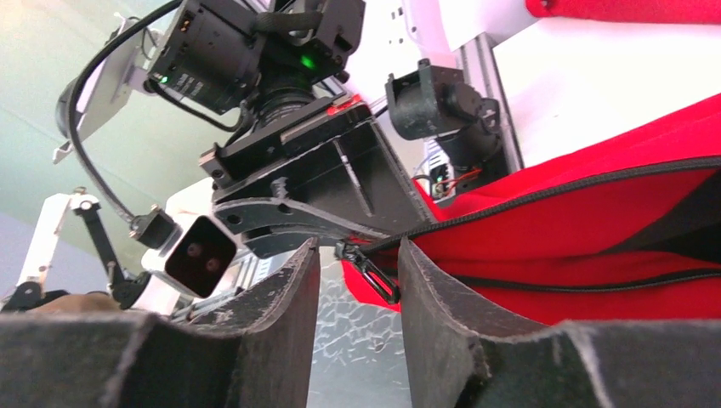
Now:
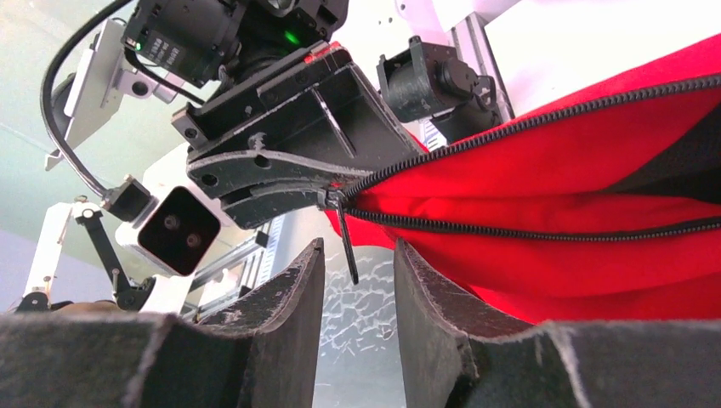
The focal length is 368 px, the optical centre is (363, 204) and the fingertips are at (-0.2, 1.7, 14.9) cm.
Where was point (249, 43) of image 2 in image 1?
[267, 70]
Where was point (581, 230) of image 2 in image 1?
[576, 283]
